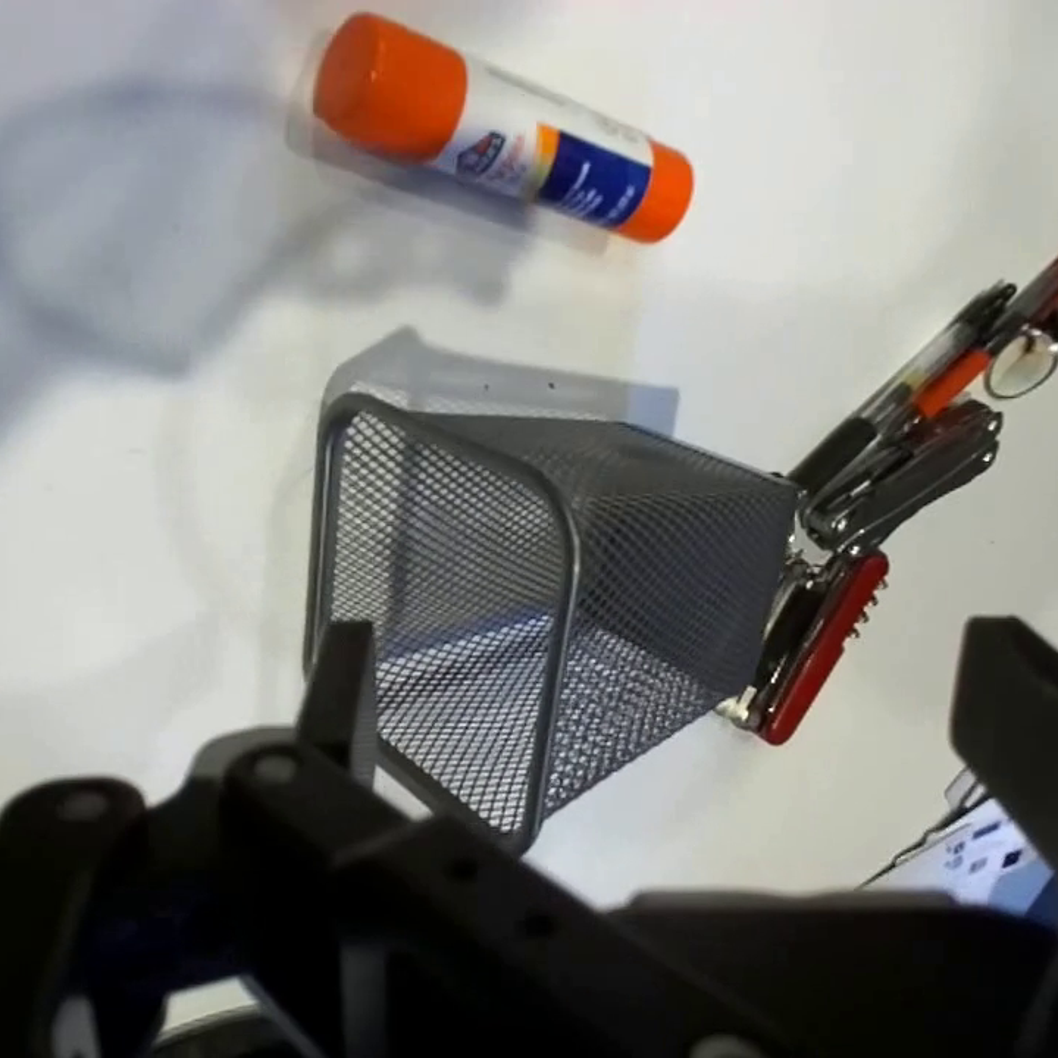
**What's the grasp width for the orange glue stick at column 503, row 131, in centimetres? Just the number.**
2.7

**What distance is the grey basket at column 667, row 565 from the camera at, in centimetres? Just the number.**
26.7

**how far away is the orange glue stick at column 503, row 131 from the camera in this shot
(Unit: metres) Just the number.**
0.262

